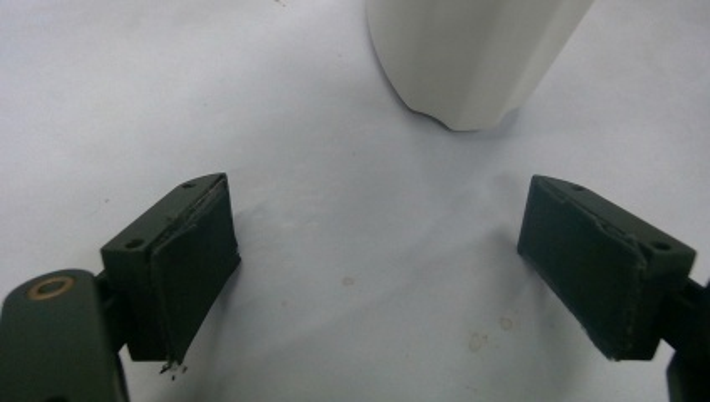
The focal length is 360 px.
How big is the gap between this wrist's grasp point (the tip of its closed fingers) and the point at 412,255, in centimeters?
1.6

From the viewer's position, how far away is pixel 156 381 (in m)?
0.092

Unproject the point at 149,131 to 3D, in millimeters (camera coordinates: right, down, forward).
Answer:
(-68, -23, 119)

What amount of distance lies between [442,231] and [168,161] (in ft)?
0.291

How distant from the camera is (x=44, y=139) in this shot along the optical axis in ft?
0.384

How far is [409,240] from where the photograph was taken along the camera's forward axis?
10.7cm

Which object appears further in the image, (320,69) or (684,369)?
(320,69)

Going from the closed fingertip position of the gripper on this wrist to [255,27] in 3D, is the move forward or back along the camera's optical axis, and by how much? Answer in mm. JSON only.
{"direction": "forward", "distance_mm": 27}

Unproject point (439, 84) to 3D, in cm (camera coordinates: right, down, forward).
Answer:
(2.5, -3.4, 10.7)

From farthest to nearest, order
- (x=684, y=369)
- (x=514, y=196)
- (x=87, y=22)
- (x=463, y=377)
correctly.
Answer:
(x=87, y=22) > (x=514, y=196) > (x=463, y=377) > (x=684, y=369)

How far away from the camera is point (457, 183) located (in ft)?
0.377

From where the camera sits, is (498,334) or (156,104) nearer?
(498,334)

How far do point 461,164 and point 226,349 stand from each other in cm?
8.8

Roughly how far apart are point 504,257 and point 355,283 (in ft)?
0.146

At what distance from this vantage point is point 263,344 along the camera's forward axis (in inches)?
3.76

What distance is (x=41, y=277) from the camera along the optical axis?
0.064 metres

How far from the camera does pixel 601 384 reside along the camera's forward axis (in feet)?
0.308

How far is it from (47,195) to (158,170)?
0.033 m

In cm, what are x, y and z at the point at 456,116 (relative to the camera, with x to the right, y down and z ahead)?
(3.2, -2.7, 11.5)

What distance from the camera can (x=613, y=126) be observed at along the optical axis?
4.91 inches

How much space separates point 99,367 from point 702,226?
155 millimetres

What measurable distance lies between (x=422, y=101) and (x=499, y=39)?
0.032 m

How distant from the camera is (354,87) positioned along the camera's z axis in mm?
128

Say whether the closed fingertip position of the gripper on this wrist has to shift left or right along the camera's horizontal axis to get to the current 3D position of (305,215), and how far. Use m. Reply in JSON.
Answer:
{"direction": "left", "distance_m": 0.025}

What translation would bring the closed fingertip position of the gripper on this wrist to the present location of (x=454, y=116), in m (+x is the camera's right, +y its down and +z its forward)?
(0.022, -0.029, 0.004)

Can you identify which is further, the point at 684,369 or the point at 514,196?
the point at 514,196

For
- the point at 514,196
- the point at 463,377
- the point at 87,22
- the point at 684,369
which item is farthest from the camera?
the point at 87,22
